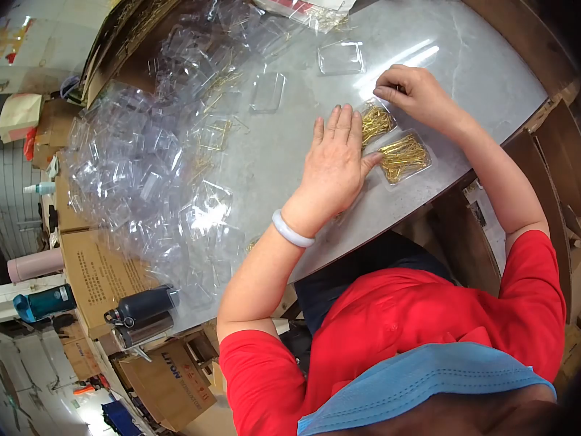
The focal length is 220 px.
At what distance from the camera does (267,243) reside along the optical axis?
27.5 cm

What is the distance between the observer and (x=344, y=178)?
0.263m

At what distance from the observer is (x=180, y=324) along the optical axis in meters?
0.539

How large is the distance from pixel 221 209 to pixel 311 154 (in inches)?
9.23

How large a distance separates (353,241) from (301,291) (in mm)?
254

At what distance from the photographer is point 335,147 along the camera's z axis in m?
0.276

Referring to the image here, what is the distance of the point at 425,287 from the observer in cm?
27.5

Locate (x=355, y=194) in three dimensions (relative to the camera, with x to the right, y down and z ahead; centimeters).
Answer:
(8.3, -2.9, 27.5)

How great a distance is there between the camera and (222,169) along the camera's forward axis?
0.431m

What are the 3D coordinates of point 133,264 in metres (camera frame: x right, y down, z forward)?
(-0.456, 0.133, 0.522)

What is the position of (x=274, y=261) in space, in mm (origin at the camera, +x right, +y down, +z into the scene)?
(-19, 53, 267)

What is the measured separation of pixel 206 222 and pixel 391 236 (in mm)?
445

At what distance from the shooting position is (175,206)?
1.600 feet

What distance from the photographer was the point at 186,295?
19.94 inches

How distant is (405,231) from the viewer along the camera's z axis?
36.61 inches
